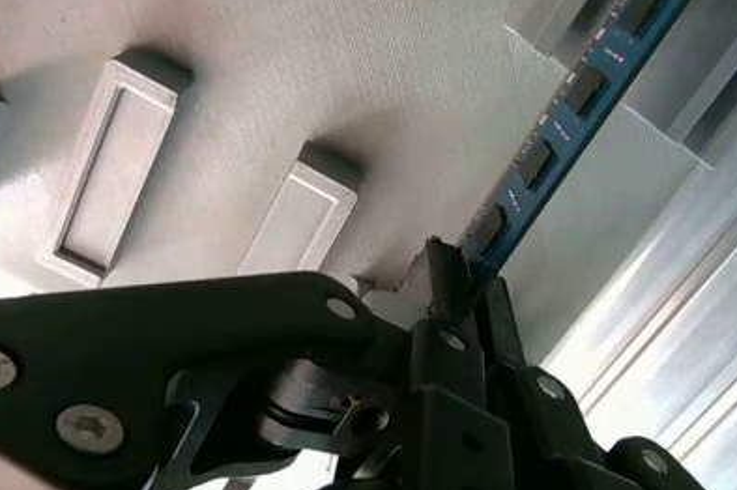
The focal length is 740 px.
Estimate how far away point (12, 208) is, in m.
0.196
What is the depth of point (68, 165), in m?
0.190
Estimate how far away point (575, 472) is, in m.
0.101
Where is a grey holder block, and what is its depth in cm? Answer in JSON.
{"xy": [137, 90], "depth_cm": 16.9}
